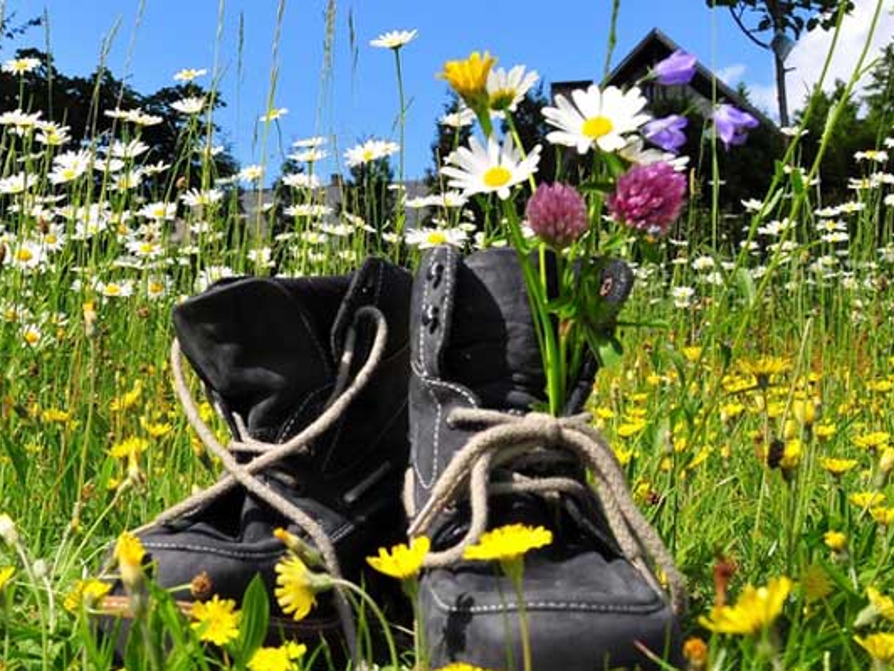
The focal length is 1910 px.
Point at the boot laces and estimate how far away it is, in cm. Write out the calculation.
Position in the image: (504, 476)
Endpoints: (410, 473), (683, 577)
Size in the image = sqrt((683 - 410)**2 + (577 - 473)**2) = 292 px
True size ~ 12.6 cm
Depth = focal length * true size / size in the image = 1910 * 12.6 / 292 = 82.4 cm
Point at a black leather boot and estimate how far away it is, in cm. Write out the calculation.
Position in the image: (291, 434)
Endpoints: (271, 633), (331, 276)
Size in the image = sqrt((331 - 271)**2 + (633 - 276)**2) = 362 px
True size ~ 17.4 cm
Depth = focal length * true size / size in the image = 1910 * 17.4 / 362 = 91.8 cm
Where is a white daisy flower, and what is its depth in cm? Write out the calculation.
Position in the image: (595, 118)
Endpoints: (552, 125), (647, 115)
Size in the image = sqrt((647 - 552)**2 + (125 - 115)**2) = 96 px
True size ~ 4.2 cm
Depth = focal length * true size / size in the image = 1910 * 4.2 / 96 = 83.6 cm
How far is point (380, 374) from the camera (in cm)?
93.3
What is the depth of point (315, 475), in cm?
91.3
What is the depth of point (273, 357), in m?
0.913
